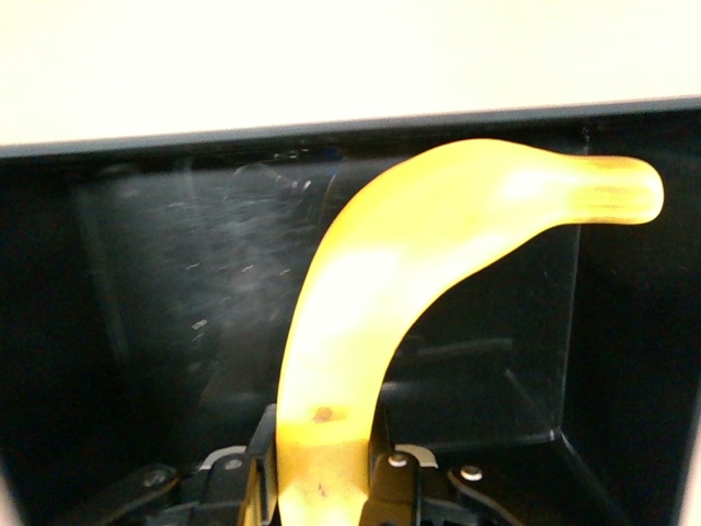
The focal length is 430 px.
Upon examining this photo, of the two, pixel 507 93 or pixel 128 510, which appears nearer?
pixel 128 510

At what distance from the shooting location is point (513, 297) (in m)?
0.276

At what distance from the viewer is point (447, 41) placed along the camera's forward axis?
0.748 ft

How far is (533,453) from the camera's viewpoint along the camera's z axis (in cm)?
29.9

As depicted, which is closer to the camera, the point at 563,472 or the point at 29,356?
the point at 29,356

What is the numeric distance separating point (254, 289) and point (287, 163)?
81 mm

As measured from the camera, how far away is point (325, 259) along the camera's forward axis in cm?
11.6

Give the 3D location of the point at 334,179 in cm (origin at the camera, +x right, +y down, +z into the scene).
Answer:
(-1.1, -5.2, 24.9)

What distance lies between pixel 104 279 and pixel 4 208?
73 millimetres

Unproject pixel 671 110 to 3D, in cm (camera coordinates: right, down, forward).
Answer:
(12.4, -6.1, 16.4)

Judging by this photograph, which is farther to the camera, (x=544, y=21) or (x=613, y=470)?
(x=613, y=470)

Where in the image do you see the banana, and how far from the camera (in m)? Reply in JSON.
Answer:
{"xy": [362, 329], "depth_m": 0.117}

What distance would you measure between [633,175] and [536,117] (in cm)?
6.2

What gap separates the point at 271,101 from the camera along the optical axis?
234 mm

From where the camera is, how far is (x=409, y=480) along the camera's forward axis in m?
0.109

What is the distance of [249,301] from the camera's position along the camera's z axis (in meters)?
0.271

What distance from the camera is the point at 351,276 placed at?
0.113 meters

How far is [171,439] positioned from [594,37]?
36.7 cm
